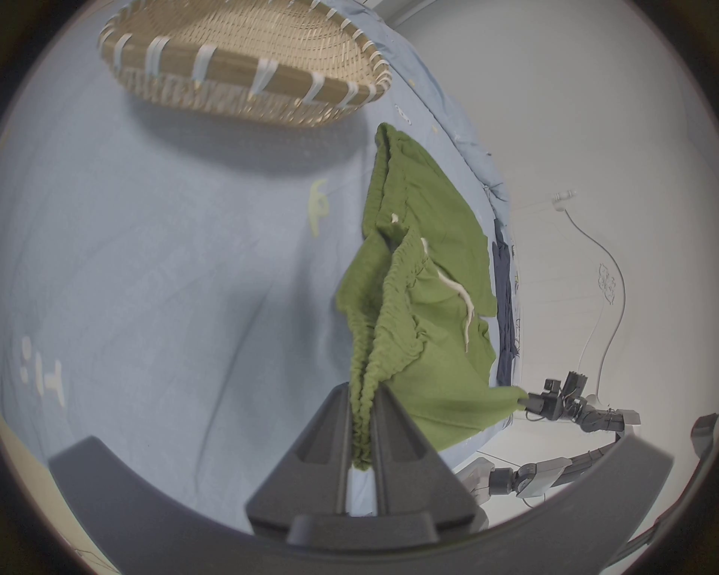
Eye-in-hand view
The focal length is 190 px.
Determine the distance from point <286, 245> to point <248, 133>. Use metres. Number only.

0.101

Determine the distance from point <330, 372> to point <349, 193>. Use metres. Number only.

0.165

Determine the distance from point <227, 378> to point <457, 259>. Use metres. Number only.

0.320

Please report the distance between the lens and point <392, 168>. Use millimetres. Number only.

216

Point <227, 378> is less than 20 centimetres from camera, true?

Yes.

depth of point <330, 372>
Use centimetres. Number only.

14.3

